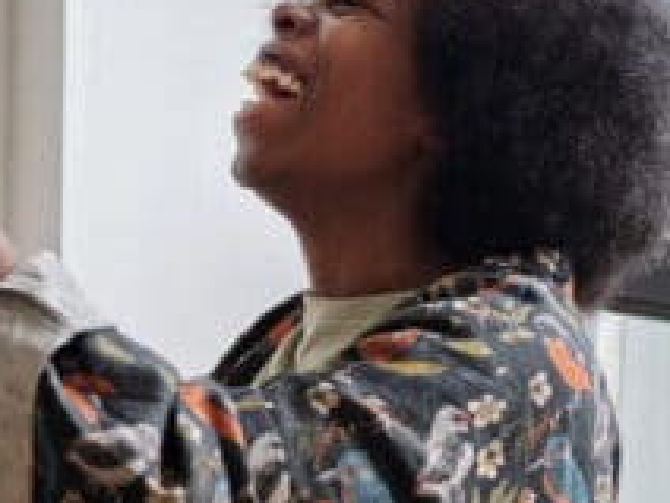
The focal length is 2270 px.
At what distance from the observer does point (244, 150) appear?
167 centimetres

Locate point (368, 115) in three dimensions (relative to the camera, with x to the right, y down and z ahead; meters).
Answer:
(0.02, -0.10, 1.65)

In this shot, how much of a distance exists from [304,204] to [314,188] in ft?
0.07

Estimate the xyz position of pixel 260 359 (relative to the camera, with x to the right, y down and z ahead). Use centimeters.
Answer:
(-6, 8, 180)

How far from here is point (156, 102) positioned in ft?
8.98

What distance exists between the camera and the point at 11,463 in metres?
1.24

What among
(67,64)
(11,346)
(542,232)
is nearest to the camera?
(11,346)

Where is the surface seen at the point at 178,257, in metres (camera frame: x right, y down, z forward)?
(-0.19, 0.01, 2.80)

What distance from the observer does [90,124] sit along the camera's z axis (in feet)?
8.80

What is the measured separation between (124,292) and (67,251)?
11 cm

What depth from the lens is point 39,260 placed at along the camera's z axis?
1.32 m

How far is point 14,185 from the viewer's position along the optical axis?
8.94 feet

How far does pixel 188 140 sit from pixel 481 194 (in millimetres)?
1204

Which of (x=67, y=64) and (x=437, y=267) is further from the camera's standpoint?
(x=67, y=64)

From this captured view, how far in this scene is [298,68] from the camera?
1669 mm

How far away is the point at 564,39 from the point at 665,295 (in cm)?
111

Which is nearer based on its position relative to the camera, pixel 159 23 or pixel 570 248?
pixel 570 248

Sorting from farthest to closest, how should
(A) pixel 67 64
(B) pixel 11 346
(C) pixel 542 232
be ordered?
(A) pixel 67 64 > (C) pixel 542 232 > (B) pixel 11 346

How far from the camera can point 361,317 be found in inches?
64.9

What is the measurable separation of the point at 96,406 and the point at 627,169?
536 millimetres

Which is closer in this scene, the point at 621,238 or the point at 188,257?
the point at 621,238

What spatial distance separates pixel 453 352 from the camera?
140 cm

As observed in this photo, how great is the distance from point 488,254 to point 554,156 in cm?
8
